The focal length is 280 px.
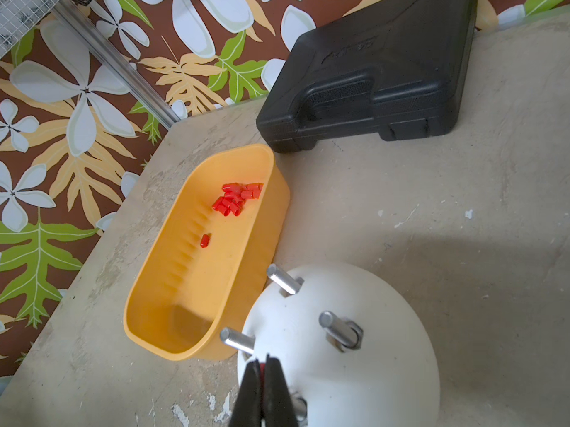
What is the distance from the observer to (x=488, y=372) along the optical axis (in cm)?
19.4

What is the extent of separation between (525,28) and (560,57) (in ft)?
0.196

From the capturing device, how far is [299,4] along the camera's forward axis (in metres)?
0.431

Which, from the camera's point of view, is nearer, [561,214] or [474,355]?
[474,355]

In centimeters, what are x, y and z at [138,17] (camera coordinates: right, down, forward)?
(-30.2, -37.4, 54.9)

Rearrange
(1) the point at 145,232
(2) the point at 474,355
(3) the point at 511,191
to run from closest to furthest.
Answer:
1. (2) the point at 474,355
2. (3) the point at 511,191
3. (1) the point at 145,232

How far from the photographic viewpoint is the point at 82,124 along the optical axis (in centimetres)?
62.6

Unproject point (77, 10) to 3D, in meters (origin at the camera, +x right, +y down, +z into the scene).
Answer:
(-0.462, -0.418, 0.580)

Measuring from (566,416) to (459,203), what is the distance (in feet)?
0.472

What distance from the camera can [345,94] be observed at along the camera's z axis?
331 millimetres

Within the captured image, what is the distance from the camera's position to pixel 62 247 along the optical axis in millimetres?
604

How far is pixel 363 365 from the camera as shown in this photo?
0.420 feet

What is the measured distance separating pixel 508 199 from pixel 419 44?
16.2cm

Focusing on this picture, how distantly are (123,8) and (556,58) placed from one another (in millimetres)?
685

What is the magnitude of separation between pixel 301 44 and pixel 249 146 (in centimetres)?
19.5

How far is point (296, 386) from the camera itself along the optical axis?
12.7 centimetres

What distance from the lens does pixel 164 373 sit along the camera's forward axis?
0.322 meters

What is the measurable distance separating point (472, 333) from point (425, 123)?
18.0 cm

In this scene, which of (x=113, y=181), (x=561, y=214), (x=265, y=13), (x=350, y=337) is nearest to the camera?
(x=350, y=337)

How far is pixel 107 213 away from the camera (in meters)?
0.683

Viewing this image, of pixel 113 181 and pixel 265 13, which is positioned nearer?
pixel 265 13

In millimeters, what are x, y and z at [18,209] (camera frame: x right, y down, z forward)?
(-565, -7, 537)

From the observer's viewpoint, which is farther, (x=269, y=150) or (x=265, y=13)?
(x=265, y=13)
